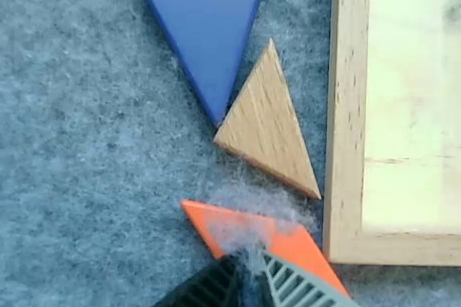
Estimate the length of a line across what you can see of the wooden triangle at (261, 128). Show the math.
True size ≈ 2.3 cm
Endpoints: (216, 143), (296, 118)
Apparent size = √((296 - 216)² + (143 - 118)²) = 84 px
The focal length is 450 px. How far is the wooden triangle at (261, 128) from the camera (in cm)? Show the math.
Depth = focal length × true size / apparent size = 450 × 2.3 / 84 = 12.3 cm
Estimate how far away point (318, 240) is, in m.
0.132
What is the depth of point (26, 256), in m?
0.123
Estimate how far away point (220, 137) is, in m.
0.124
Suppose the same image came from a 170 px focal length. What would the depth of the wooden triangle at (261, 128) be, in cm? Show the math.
Depth = focal length × true size / apparent size = 170 × 2.3 / 84 = 4.7 cm
